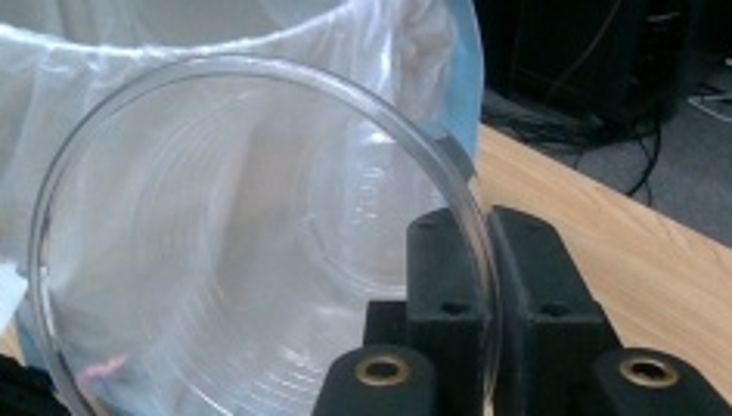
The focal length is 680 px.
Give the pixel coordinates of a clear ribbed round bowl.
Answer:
[255, 256]

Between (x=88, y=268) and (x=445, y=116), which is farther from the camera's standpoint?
(x=445, y=116)

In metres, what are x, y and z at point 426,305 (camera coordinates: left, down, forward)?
(-0.008, 0.012, 0.083)

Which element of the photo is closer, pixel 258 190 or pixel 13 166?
pixel 258 190

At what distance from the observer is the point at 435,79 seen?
0.29m

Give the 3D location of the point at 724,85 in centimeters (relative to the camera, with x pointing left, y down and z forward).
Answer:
(-108.6, -37.1, 198.7)

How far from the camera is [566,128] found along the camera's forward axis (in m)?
1.77

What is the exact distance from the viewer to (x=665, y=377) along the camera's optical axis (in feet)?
0.23

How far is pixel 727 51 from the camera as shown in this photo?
2019 millimetres

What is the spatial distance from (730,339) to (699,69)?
155.2 cm

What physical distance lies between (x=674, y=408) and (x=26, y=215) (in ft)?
0.84

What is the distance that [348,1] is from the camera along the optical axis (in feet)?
0.76

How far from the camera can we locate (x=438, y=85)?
29.8 centimetres

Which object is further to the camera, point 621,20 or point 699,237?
point 621,20

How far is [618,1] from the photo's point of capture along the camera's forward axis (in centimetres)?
147.9

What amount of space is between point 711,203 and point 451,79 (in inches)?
56.83

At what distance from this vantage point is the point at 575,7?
5.096 feet

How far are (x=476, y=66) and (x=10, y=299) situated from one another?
0.721 ft
